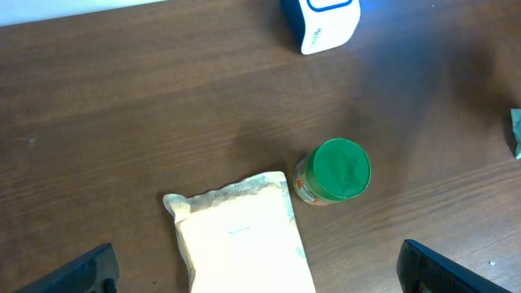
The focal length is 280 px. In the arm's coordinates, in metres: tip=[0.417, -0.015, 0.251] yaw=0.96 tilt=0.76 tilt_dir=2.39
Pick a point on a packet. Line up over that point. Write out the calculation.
Packet: pixel (238, 236)
Going straight down, the gripper lands at: (230, 247)
Error right in the image ≈ 0.009 m
Error up in the image ≈ 0.012 m
Image right, in the arm's axes = (cos(yaw), sin(yaw)) = (cos(0.96), sin(0.96)) = (0.574, 0.819)
Image up, in the arm's axes = (-sin(yaw), cos(yaw)) = (-0.819, 0.574)
Move = error right × image right + error up × image up = 0.009 × (0.574, 0.819) + 0.012 × (-0.819, 0.574) = (-0.005, 0.014) m
Target = tip + move = (0.417, -0.015) + (-0.005, 0.014) = (0.412, -0.001) m
Length of the move = √((-0.005)² + 0.014²) = 0.015 m
Lined up to begin with (within 0.02 m)? 0.015 < 0.02, so yes
